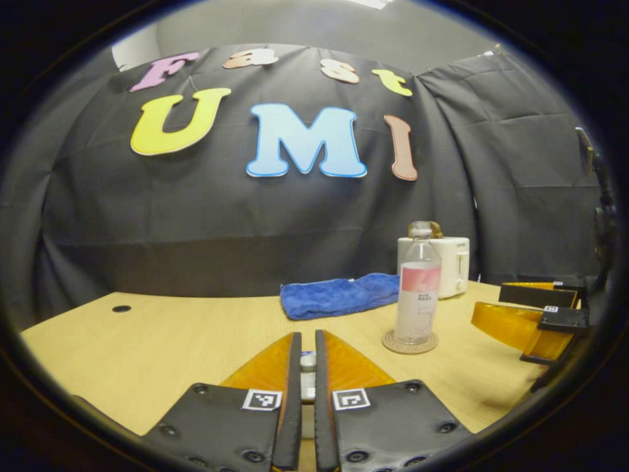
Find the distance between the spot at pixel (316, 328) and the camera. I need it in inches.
14.4 inches or so.
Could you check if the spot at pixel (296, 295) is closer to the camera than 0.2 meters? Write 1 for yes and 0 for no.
0
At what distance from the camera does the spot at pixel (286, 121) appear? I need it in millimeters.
It's roughly 580 millimeters from the lens.
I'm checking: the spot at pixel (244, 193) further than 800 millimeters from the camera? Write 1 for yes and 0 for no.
0
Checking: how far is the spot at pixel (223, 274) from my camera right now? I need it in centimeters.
It's 53.9 centimeters away.
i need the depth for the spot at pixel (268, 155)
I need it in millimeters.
567 millimeters from the camera.
